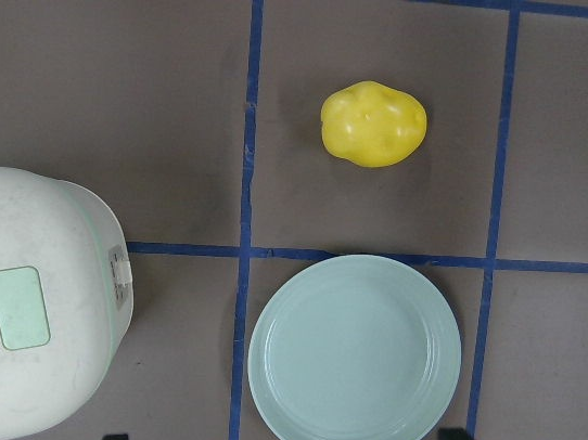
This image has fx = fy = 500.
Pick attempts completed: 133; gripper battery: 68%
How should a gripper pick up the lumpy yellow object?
Close gently around its sides, since its rounded, uneven surface could slip or roll.
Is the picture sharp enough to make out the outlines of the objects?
Yes, the outlines of the objects are clear.
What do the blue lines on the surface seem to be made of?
Strips of adhesive tape
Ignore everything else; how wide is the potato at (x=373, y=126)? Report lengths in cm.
roughly 9.1cm
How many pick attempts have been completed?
133 pick attempts have been completed.
